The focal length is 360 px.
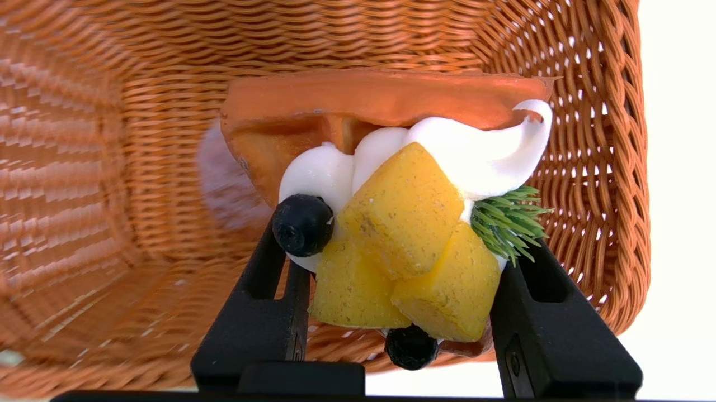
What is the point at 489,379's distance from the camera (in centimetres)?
23.7

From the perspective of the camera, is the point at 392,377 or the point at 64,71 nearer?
the point at 64,71

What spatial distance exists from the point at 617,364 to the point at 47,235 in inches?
9.32

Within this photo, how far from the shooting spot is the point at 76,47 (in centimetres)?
19.2

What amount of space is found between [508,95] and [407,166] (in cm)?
3.4

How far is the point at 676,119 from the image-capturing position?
237 millimetres

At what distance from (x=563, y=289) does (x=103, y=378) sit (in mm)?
170

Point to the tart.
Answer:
[386, 167]

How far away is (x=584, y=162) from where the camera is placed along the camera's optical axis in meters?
0.161

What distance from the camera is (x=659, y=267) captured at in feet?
0.776

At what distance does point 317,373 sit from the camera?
0.220 feet

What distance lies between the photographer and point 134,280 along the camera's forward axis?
0.670 feet

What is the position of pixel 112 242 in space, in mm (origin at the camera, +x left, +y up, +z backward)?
(145, -23, -210)

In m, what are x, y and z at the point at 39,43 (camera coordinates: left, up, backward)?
(0.160, 0.080, -0.179)

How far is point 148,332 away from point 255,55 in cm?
16.0

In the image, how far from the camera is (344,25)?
0.198m

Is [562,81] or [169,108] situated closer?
[562,81]
